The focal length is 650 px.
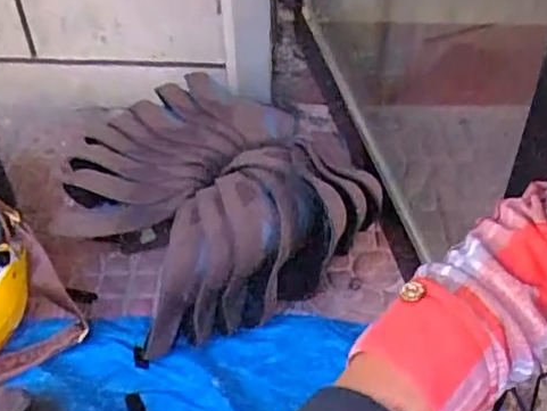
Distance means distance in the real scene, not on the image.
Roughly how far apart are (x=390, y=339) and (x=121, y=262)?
0.804 meters

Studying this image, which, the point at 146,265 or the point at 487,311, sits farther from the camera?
the point at 146,265

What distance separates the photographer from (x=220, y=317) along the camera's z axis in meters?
0.922

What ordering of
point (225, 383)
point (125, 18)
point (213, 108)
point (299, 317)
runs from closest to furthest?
point (225, 383)
point (299, 317)
point (213, 108)
point (125, 18)

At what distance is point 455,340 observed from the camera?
0.290 m

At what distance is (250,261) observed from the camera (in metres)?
0.898

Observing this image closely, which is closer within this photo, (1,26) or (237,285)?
(237,285)

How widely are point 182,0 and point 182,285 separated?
1.695 feet

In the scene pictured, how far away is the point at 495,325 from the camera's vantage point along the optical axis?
296 millimetres

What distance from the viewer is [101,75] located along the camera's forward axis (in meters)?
1.226

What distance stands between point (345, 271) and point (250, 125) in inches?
10.77

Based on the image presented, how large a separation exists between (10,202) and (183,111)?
273mm

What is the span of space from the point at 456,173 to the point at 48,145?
2.468 ft

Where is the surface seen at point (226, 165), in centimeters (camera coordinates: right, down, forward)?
(-6.7, -5.9, 98.0)

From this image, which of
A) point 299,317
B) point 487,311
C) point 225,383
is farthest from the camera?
point 299,317

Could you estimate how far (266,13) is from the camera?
1.221 metres

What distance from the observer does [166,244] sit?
102.6 cm

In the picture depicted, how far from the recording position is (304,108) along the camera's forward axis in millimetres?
1299

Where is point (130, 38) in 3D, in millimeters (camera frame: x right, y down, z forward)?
(-246, -292, 1173)

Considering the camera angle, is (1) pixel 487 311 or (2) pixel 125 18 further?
(2) pixel 125 18

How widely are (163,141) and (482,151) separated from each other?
0.626m

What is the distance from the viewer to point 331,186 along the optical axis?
2.900ft

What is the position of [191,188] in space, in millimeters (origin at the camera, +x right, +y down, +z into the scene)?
(-117, -25, 975)
